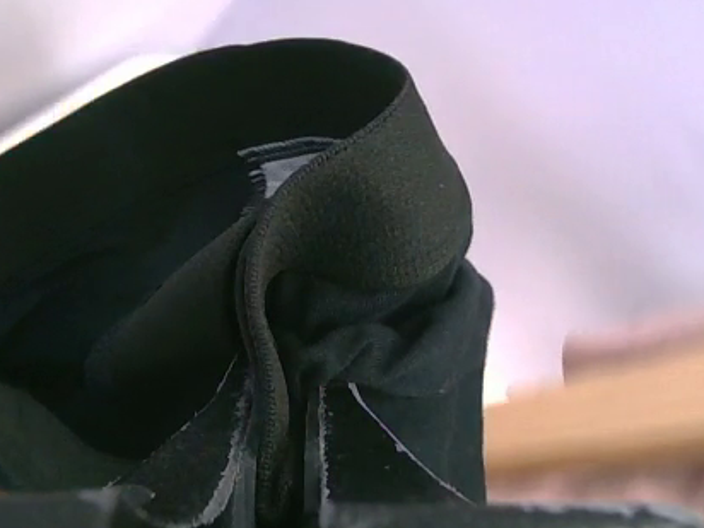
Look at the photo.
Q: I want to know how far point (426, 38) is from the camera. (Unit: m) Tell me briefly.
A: Roughly 0.490 metres.
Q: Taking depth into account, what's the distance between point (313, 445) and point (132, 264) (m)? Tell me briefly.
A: About 0.080 metres apart.
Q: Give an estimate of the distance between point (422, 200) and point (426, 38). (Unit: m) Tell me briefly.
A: Close to 0.418 metres.
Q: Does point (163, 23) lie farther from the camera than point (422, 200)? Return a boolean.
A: true
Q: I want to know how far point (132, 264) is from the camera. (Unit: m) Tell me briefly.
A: It's about 0.152 metres away.
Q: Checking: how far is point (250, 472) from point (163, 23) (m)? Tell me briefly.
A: approx 0.440 metres
